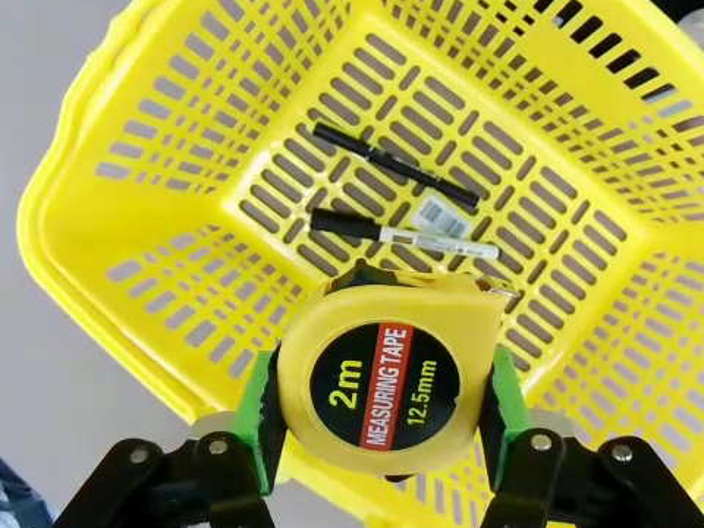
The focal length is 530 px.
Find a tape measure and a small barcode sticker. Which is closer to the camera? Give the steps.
Tape measure: pixel (386, 351), depth ~ 13.0 cm
Small barcode sticker: pixel (436, 217), depth ~ 37.9 cm
Comparison: 13.0 < 37.9
Closer to the camera: tape measure
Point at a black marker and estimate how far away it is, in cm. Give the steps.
Pixel: (324, 131)
Endpoints: (314, 127), (476, 201)
Apparent size = sqrt((476 - 314)**2 + (201 - 127)**2) = 178 px
Actual size ~ 12.5 cm
Depth = focal length * actual size / apparent size = 530 * 12.5 / 178 = 37.2 cm
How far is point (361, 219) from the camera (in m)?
0.373
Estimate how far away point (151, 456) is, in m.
0.099
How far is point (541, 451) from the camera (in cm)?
10.1
